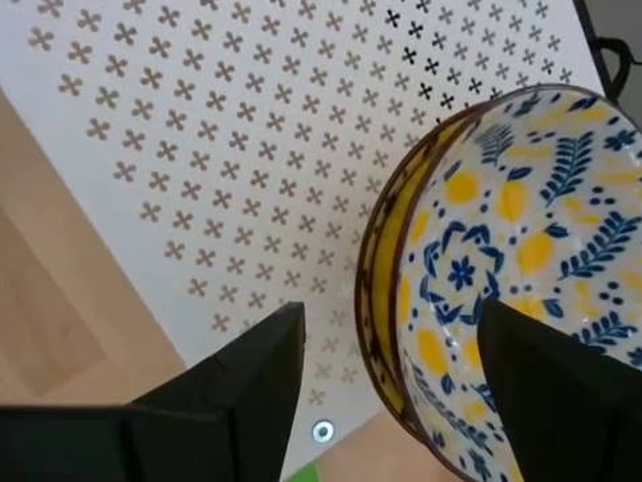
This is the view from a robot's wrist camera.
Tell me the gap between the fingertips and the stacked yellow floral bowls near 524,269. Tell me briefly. The stacked yellow floral bowls near 524,269 sits 77 mm from the gripper's fingertips.
